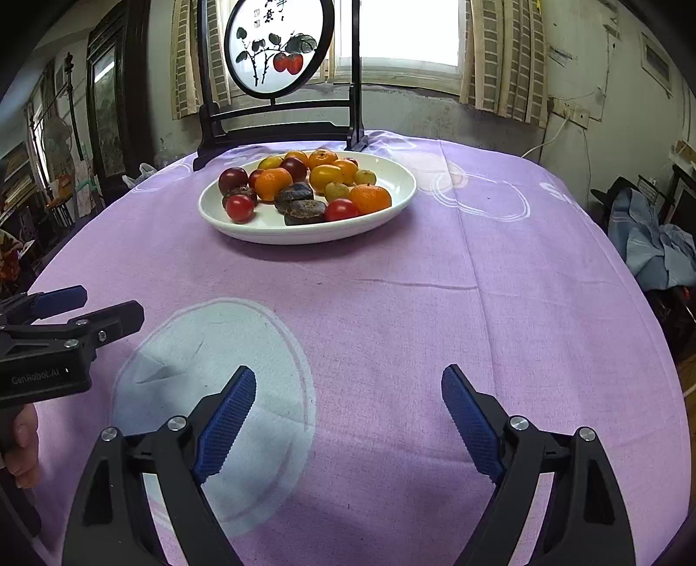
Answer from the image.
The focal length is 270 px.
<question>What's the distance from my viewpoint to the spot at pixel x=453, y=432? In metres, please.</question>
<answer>0.124</answer>
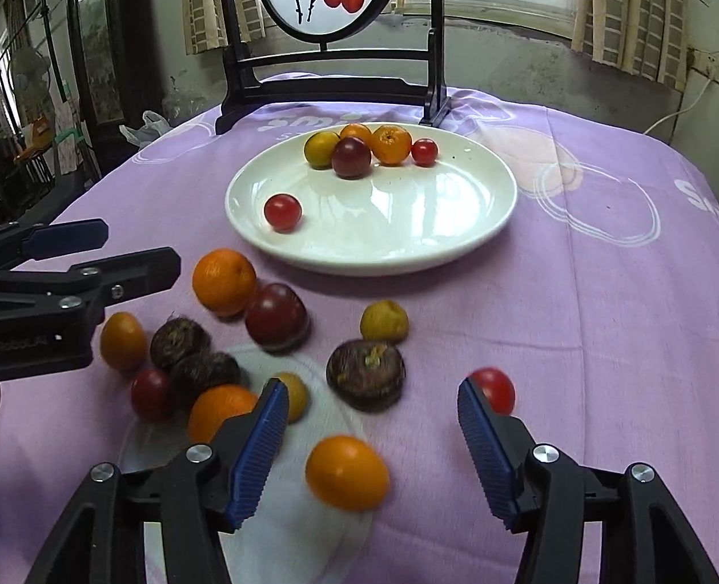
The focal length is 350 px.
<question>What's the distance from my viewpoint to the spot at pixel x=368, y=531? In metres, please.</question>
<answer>0.137</answer>
